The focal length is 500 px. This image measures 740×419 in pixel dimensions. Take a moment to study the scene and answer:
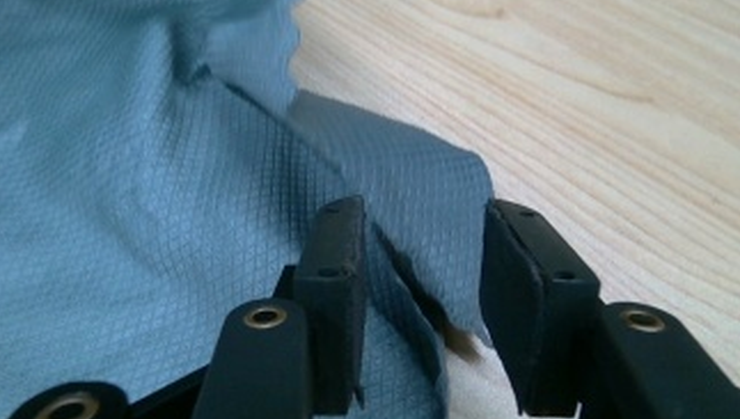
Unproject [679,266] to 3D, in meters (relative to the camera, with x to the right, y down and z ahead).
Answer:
(0.096, 0.018, 0.150)

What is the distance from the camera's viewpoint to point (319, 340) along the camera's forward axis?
2.99 inches

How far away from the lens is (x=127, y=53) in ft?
0.57

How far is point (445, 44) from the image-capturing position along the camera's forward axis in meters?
0.19

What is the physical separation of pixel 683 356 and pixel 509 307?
2.7 centimetres

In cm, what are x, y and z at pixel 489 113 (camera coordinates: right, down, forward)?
(4.2, -3.4, 17.5)

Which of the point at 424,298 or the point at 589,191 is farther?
the point at 589,191

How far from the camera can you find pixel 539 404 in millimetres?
76

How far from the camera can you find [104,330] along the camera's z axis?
0.405 ft

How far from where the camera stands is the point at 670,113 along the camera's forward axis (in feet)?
0.58

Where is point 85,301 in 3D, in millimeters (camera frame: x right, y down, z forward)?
(-79, 26, 140)

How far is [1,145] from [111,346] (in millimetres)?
86

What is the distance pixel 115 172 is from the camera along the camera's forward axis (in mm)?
144

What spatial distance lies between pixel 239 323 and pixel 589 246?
12.0 cm

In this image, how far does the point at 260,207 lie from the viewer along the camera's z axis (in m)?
0.14

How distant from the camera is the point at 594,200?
0.16m

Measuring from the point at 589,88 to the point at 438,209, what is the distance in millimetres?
95

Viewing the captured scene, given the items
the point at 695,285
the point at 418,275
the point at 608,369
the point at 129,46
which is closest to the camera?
the point at 608,369

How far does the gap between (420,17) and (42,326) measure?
6.47 inches

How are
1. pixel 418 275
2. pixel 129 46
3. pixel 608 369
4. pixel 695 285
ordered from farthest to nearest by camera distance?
pixel 129 46, pixel 695 285, pixel 418 275, pixel 608 369

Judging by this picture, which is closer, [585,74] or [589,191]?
[589,191]

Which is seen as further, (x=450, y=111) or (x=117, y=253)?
(x=450, y=111)

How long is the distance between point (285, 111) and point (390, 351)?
86 mm
